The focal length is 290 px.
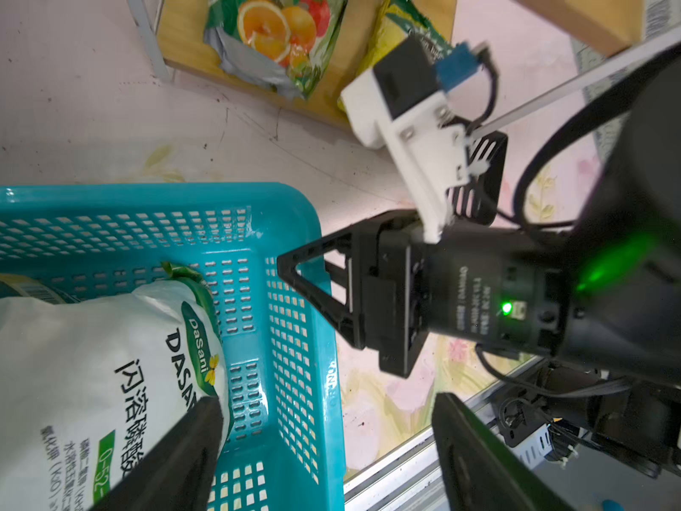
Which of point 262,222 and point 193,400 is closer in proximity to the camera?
point 193,400

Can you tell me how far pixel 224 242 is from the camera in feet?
0.879

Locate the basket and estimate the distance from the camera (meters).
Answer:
(101, 195), 0.163 meters

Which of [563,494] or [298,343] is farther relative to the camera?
[563,494]

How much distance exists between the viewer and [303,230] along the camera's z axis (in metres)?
0.208

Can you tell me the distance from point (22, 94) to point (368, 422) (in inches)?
17.50

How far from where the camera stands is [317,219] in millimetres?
208

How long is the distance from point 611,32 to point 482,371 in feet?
1.153

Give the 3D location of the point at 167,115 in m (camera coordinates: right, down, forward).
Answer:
(-0.167, -0.127, 0.265)

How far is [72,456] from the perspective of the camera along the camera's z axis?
11.9 cm

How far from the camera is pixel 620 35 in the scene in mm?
161

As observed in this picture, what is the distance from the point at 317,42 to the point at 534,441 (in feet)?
1.730

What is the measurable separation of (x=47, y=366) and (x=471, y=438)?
0.549 ft

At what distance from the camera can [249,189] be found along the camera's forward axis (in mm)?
191

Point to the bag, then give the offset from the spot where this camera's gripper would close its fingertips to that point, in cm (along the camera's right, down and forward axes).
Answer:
(273, 39), offset (-4.8, -20.4, 11.9)

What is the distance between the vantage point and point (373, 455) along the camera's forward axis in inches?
13.32

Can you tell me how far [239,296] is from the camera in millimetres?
286

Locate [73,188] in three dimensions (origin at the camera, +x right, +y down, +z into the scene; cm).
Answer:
(-15.6, -3.7, 15.9)

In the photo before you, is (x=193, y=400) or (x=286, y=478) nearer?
(x=193, y=400)
